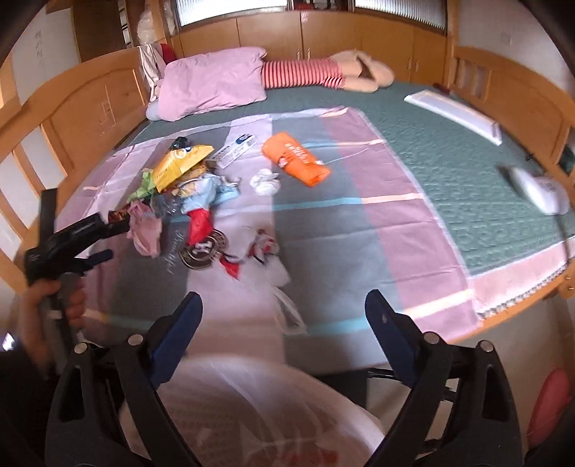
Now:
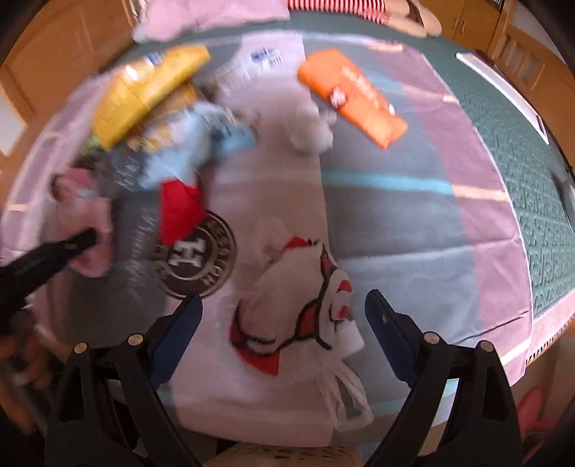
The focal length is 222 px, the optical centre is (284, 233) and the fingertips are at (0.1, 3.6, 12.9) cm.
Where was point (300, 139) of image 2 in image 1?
[261, 189]
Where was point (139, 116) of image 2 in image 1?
[179, 177]
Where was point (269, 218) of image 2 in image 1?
[244, 230]
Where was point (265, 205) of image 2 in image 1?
[242, 224]
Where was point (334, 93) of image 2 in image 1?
[280, 160]
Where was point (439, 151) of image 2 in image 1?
[355, 179]
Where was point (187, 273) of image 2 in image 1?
[201, 256]
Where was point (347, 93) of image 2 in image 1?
[288, 159]
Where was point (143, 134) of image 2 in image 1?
[180, 187]
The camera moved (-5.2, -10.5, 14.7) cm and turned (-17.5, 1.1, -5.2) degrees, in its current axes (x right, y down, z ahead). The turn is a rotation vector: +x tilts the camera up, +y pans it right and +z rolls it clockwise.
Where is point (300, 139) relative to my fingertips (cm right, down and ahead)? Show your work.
Same point in image 1: (261, 189)
Lens distortion: too large to triangulate
Depth ≈ 19.6 cm
Right of the camera ≈ 1.5 cm
Down from the camera ≈ -8.9 cm
From the fingertips = (right, down, depth) - fingertips = (1.5, -8.9, 19.6) - (0.1, 3.6, 12.9) = (1.4, -12.5, 6.7) cm
Between the fingers? no
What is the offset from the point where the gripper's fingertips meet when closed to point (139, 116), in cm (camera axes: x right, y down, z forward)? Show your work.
Same point in image 1: (179, 177)
Lens distortion: too large to triangulate
Depth ≈ 13.7 cm
Right of the camera ≈ -12.2 cm
Down from the camera ≈ -9.8 cm
From the fingertips = (right, down, depth) - fingertips = (-12.2, -9.8, 13.7) - (0.1, 3.6, 12.9) = (-12.3, -13.4, 0.8) cm
Between the fingers? no
